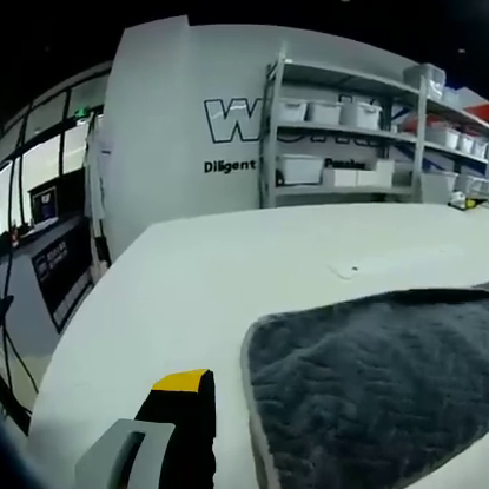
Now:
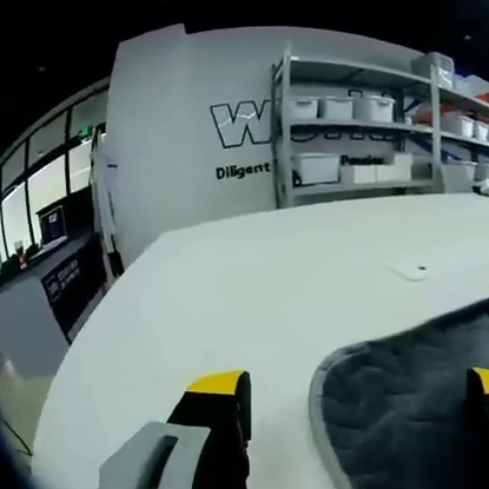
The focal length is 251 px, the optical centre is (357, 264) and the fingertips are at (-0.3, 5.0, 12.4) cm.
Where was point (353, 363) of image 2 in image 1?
[274, 325]
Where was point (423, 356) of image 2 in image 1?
[322, 329]
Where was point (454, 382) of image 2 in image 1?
[337, 344]
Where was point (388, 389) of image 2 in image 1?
[293, 344]
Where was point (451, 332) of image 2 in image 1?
[350, 313]
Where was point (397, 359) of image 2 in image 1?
[303, 327]
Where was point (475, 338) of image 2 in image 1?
[366, 319]
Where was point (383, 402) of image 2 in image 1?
[289, 351]
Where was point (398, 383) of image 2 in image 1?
[301, 341]
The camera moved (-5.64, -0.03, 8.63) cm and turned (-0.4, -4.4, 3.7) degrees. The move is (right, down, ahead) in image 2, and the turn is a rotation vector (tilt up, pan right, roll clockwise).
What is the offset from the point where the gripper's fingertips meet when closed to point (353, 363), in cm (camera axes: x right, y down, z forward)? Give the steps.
Match in image 1: (274, 325)
Lens distortion: too large to triangulate
Estimated depth ≈ 14.9 cm
Right of the camera ≈ -0.3 cm
Down from the camera ≈ 6.2 cm
Offset = (right, down, depth) - fingertips = (-0.3, 6.2, 14.9) - (-0.3, 5.0, 12.4) = (0.0, 1.2, 2.5) cm
Between the fingers? no
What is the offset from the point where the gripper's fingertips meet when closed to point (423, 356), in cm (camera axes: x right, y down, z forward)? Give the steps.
Match in image 1: (322, 329)
Lens distortion: too large to triangulate
Estimated depth ≈ 16.0 cm
Right of the camera ≈ 4.6 cm
Down from the camera ≈ 6.3 cm
Offset = (right, down, depth) - fingertips = (4.6, 6.3, 16.0) - (-0.3, 5.0, 12.4) = (4.9, 1.3, 3.6) cm
Between the fingers? no
